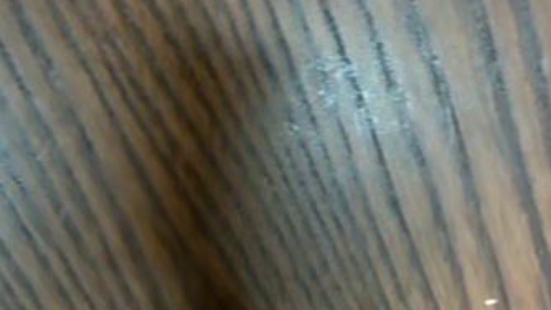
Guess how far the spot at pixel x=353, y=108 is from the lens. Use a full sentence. Measured from the camera, the spot at pixel x=353, y=108 is 0.087 m away.
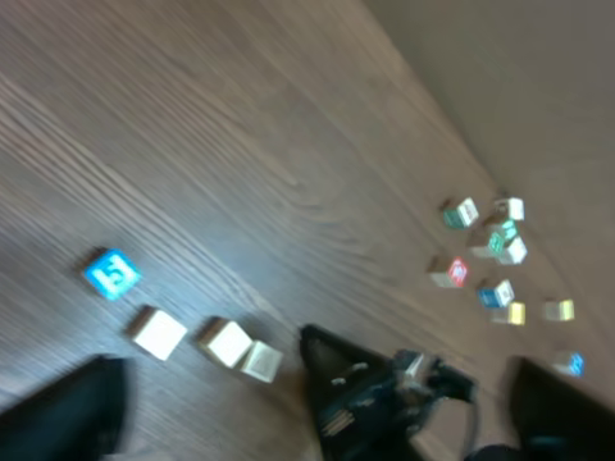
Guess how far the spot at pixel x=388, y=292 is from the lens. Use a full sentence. Measured from the camera, the spot at pixel x=388, y=292 is 0.510 m away.
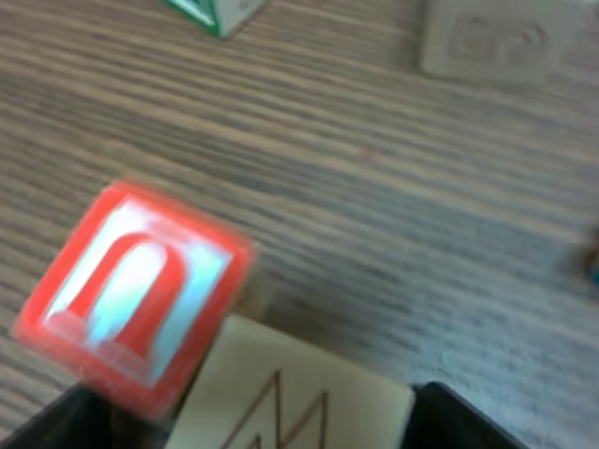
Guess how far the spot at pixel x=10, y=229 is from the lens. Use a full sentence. Measured from the camera, the spot at pixel x=10, y=229 is 0.117 m away.
